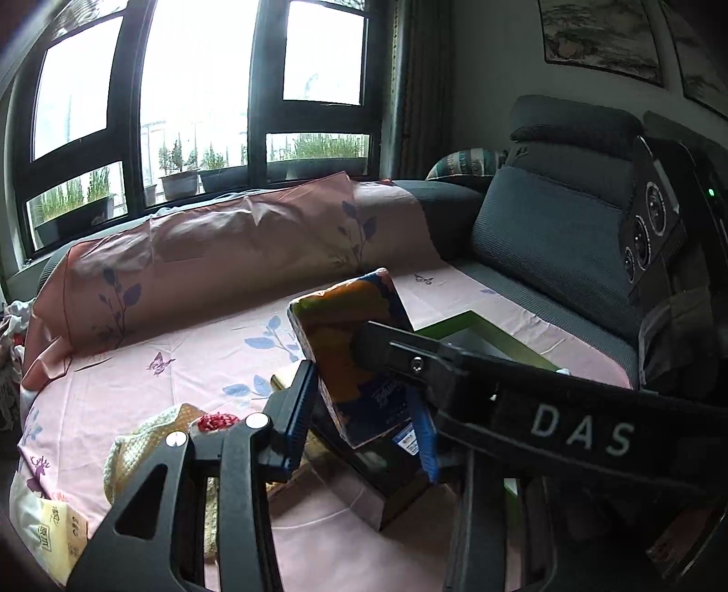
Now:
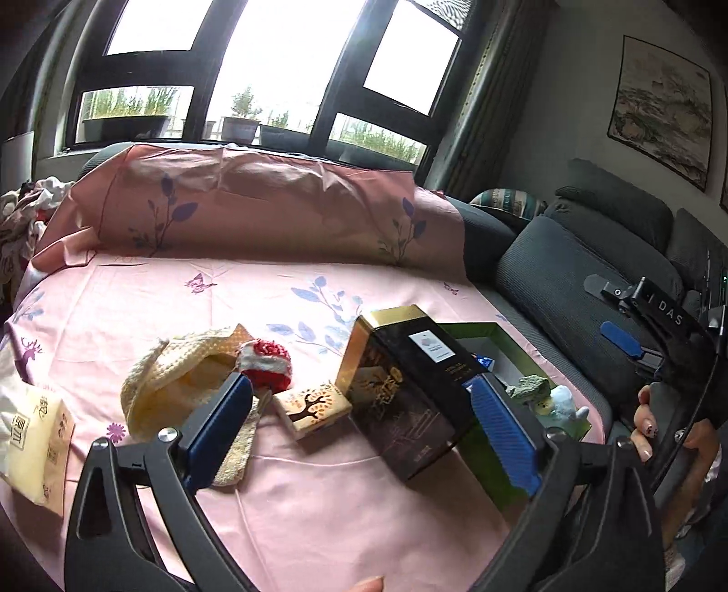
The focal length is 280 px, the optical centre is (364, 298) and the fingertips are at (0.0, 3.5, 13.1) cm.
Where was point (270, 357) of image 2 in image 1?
[217, 431]
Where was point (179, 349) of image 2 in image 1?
[137, 444]
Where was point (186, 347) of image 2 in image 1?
[141, 441]
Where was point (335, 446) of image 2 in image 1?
[301, 506]
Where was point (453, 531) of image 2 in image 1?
[440, 574]
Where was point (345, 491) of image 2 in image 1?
[315, 549]
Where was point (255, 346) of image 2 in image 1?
[199, 424]
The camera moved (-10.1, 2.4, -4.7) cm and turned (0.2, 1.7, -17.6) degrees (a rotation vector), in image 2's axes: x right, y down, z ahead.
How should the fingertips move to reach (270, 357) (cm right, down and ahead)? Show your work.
In image 1: (217, 431)
Lens distortion: too large to triangulate
Estimated depth ≈ 29.1 cm
Right of the camera ≈ -10.3 cm
Down from the camera ≈ 6.5 cm
From the fingertips = (right, down, depth) - fingertips = (-10.3, 6.5, 29.1) - (0.0, 3.5, 13.1) = (-10.3, 3.0, 16.0) cm
Between the fingers? no
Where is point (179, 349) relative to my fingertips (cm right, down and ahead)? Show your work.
In image 1: (137, 444)
Lens distortion: too large to triangulate
Estimated depth ≈ 23.4 cm
Right of the camera ≈ -18.7 cm
Down from the camera ≈ 5.2 cm
From the fingertips = (right, down, depth) - fingertips = (-18.7, 5.2, 23.4) - (0.0, 3.5, 13.1) = (-18.7, 1.7, 10.3) cm
Between the fingers? no
